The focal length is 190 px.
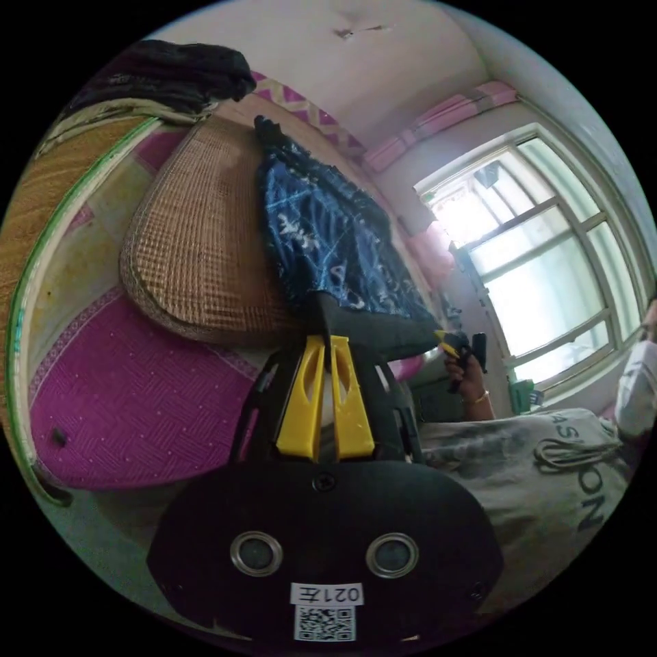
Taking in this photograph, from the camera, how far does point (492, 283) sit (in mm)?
1368

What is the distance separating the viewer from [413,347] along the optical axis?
1.513ft

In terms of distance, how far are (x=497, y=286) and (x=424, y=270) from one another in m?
0.895

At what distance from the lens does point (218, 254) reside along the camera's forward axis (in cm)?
18.2

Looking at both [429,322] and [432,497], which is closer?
[432,497]

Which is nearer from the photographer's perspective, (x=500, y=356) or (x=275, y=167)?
(x=275, y=167)

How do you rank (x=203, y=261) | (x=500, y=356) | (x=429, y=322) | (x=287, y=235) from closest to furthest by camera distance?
(x=203, y=261) → (x=287, y=235) → (x=429, y=322) → (x=500, y=356)

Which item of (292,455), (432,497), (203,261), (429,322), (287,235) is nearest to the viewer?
(432,497)

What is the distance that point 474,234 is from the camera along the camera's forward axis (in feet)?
4.689

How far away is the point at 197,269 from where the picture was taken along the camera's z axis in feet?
0.520

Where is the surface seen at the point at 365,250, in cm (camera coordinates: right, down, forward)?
(8.7, -22.3, 47.9)

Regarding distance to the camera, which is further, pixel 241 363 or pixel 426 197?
pixel 426 197

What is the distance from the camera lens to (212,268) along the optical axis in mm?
172

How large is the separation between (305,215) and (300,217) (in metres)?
0.019

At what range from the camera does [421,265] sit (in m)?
1.162

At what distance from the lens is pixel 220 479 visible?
1.74 inches

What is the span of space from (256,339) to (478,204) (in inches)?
92.54

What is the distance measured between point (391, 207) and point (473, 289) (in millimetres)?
1102

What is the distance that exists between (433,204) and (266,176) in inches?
79.21

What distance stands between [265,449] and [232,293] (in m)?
0.168

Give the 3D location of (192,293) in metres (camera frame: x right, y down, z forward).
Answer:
(-0.129, -0.038, 0.149)

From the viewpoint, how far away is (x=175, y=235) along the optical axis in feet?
0.479

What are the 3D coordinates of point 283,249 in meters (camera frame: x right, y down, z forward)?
(-0.067, -0.118, 0.245)
